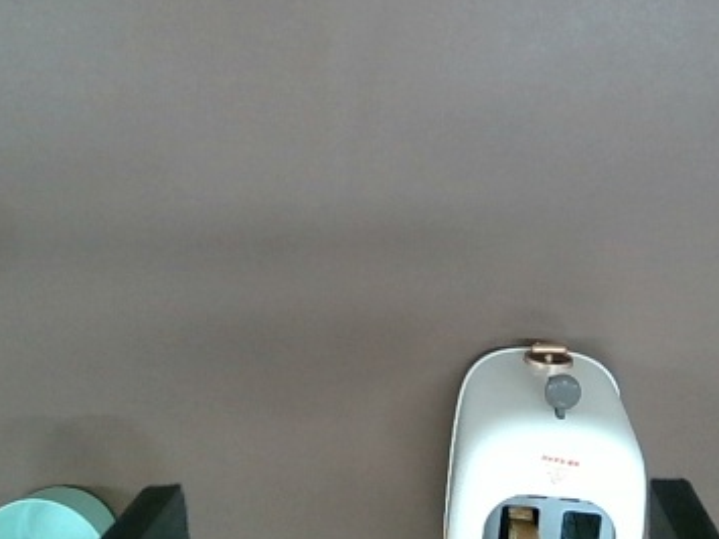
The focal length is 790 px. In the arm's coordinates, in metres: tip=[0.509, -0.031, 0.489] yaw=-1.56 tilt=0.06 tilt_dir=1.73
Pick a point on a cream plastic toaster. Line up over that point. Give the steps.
Cream plastic toaster: pixel (543, 531)
Spot straight below the gripper: (486, 207)
Offset right in the image ~ 0.041 m
Offset up in the image ~ -0.204 m
Image right, in the arm's axes = (cos(yaw), sin(yaw)) = (cos(-1.56), sin(-1.56)) = (0.011, -1.000)
Image up, in the arm's axes = (-sin(yaw), cos(yaw)) = (1.000, 0.011)
Move = offset right * image right + offset up * image up = 0.041 * (0.011, -1.000) + (-0.204) * (1.000, 0.011) = (-0.204, -0.043) m
Goal = tip + move = (0.509, -0.031) + (-0.204, -0.043) = (0.305, -0.074) m
Length of the move = sqrt((-0.204)**2 + (-0.043)**2) = 0.208 m
Lined up before moving (within 0.02 m)? 0.208 >= 0.02, so no
